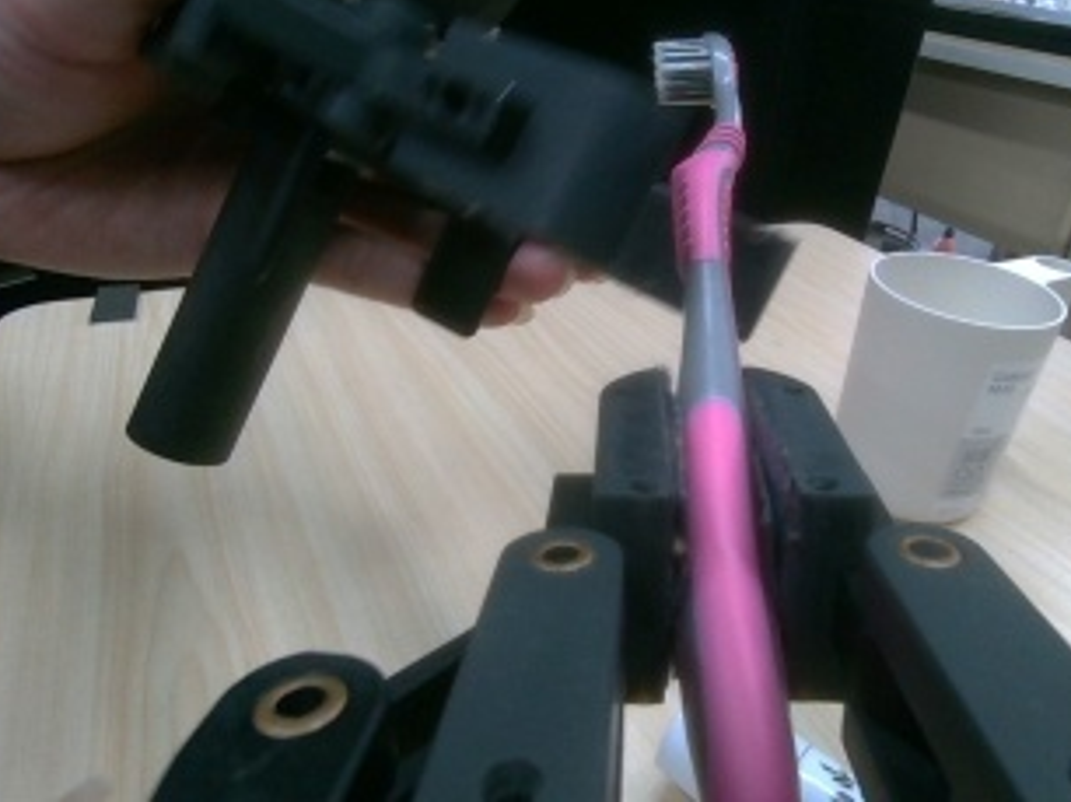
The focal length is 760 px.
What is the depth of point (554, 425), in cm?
35.9
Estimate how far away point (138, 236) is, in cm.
18.9
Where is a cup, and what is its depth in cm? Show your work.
Position in the image: (946, 383)
Opposite edges: (853, 340), (1023, 405)
Apparent size = sqrt((1023 - 853)**2 + (405 - 340)**2) = 182 px
Real size ~ 6.8 cm
Depth = focal length * real size / apparent size = 760 * 6.8 / 182 = 28.4 cm
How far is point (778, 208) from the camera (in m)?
1.38
